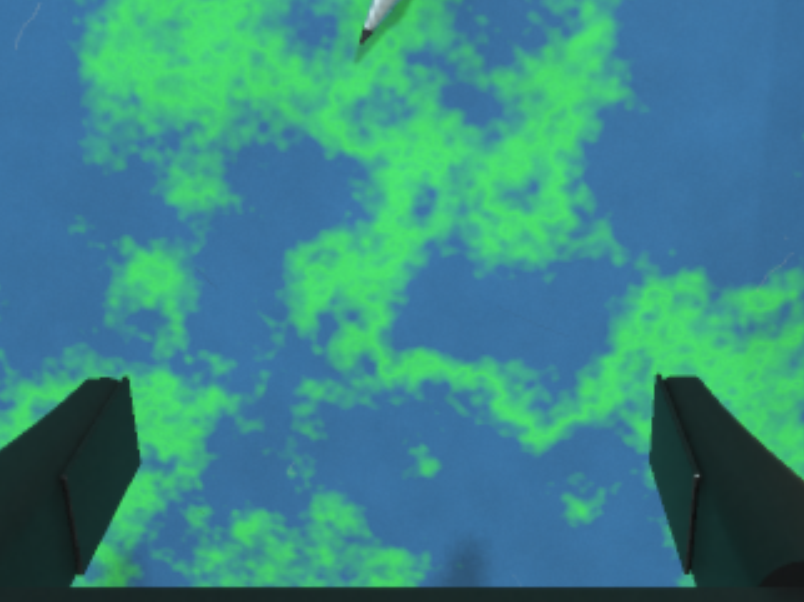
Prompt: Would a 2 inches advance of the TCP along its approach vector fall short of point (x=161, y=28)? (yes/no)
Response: yes

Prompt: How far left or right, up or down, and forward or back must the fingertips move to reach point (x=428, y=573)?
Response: 0.1 inches right, 3.9 inches down and 2.9 inches forward

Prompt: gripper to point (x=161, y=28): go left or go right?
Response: left

